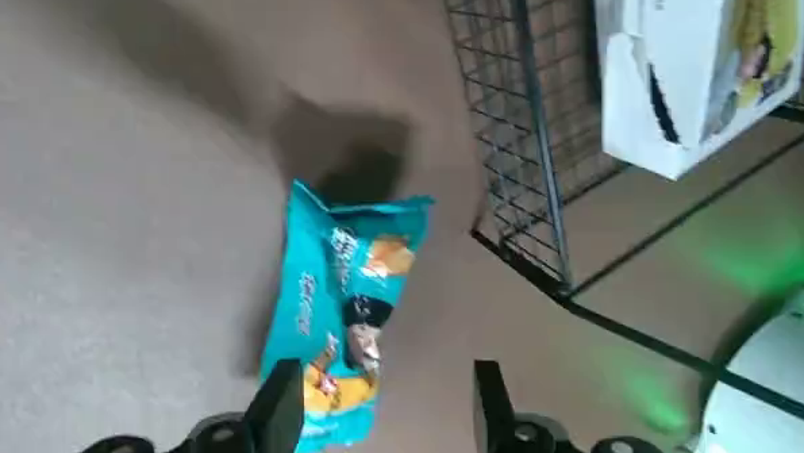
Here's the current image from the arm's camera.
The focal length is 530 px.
Are the gripper fingertips closer than 30 centimeters to the white box at <701, 6>?
yes

